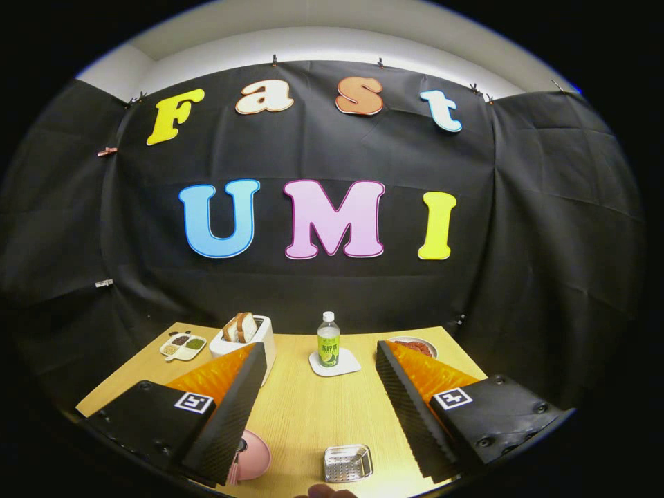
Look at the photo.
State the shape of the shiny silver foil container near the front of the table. Roughly rectangular, with rounded corners
I'd like the distance from the camera to the white coaster at (347, 364). I need it in cm. About 59.3cm
Based on this photo, what's the distance between point (225, 116) and the wooden counter at (317, 415), in cm? About 114.2cm
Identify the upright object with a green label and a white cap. It is a plastic drink bottle.
the depth at the divided snack dish at (183, 346), in cm? About 62.1cm
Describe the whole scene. A two-jawed gripper with orange inner pads reaches over a light wooden table holding several items, including a bottle, a toaster with bread and a foil tray. Behind the table hangs a black cloth backdrop with large colourful letters spelling "Fast UMI".
